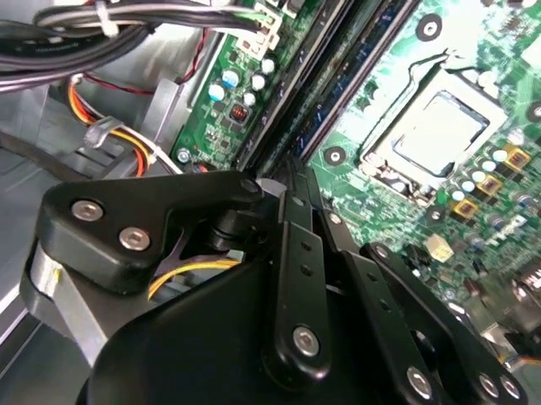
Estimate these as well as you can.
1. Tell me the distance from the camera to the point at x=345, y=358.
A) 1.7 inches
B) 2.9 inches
B
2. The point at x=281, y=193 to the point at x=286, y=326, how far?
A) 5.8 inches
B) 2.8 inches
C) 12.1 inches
B
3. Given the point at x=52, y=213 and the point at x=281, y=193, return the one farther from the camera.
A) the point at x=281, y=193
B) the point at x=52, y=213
A
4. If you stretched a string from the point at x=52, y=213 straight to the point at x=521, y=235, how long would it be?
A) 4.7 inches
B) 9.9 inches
B
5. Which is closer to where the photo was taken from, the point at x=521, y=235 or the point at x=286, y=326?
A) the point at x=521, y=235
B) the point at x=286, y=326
B
